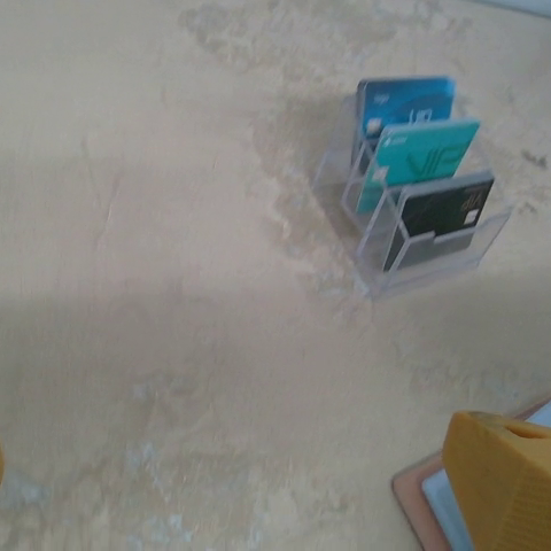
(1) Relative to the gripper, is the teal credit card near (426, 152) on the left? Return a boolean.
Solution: False
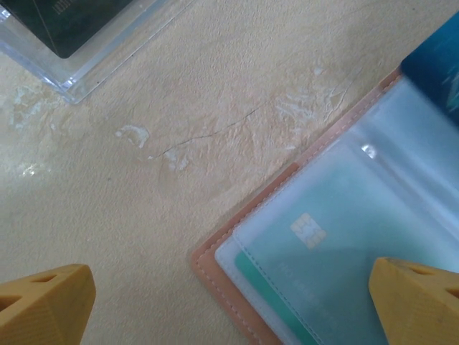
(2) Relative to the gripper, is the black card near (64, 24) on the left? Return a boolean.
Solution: True
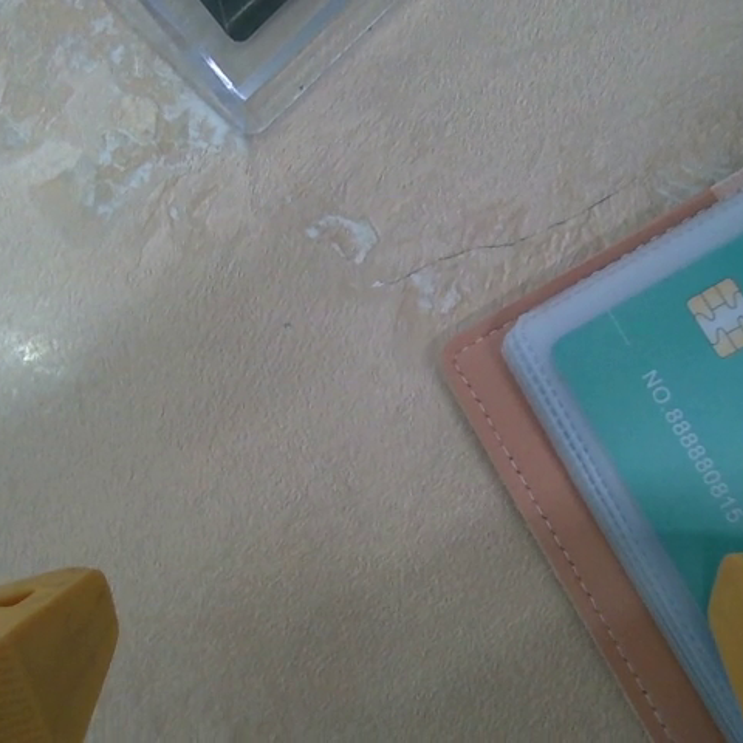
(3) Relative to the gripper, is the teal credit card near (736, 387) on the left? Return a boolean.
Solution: False
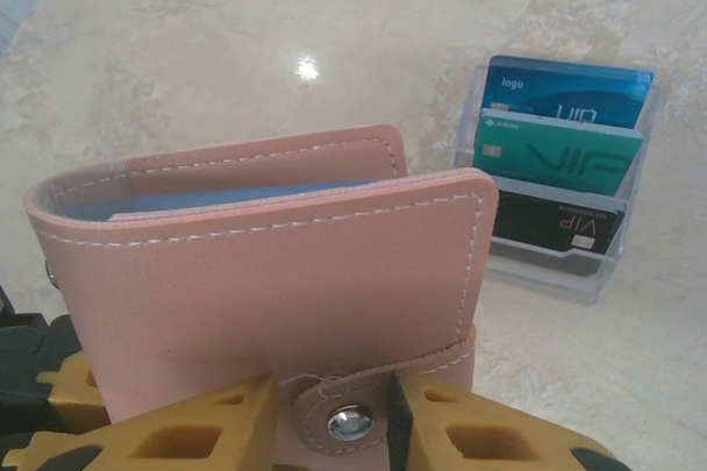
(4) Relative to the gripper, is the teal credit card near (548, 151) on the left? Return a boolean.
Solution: False
